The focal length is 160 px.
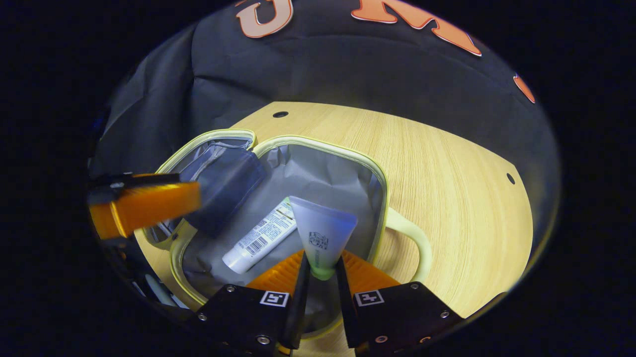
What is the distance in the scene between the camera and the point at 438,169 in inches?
10.95

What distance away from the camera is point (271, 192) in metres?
0.243

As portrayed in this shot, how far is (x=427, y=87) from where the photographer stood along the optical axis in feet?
0.924

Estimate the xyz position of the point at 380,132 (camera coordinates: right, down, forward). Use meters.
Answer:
(0.147, -0.146, 0.364)

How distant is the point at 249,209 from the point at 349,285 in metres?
0.191

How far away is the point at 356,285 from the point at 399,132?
0.406m

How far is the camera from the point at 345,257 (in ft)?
0.401

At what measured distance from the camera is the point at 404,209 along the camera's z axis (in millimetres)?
226

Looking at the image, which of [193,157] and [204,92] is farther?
[204,92]

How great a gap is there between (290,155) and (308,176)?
0.050 meters

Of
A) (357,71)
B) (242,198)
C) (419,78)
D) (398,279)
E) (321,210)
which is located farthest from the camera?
(357,71)

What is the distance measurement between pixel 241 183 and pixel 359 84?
17.01 inches

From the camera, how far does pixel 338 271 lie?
103mm

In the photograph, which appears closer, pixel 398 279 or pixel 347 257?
pixel 347 257

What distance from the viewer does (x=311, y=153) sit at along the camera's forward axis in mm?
245

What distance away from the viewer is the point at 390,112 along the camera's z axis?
1.383 feet

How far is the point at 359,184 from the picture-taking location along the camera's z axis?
0.776 feet

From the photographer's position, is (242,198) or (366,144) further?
(366,144)

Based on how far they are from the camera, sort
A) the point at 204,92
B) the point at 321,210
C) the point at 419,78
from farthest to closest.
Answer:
the point at 204,92
the point at 419,78
the point at 321,210

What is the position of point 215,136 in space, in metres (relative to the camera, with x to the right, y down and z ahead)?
(-0.239, -0.122, 0.286)

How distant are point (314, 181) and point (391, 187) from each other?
0.132 m

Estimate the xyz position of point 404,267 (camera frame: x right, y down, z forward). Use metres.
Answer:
(0.111, 0.128, 0.165)

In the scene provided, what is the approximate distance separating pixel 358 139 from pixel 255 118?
34.9 cm
